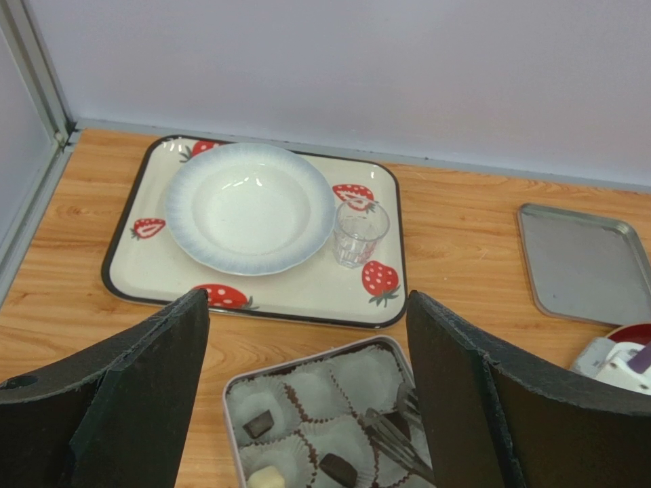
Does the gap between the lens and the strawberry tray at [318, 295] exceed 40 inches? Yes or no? No
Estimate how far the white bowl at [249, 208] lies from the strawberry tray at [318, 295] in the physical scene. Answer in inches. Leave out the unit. 5.7
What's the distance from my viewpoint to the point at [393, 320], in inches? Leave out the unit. 20.3
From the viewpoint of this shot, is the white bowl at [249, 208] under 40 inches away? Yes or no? Yes
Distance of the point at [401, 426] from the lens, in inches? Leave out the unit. 17.0
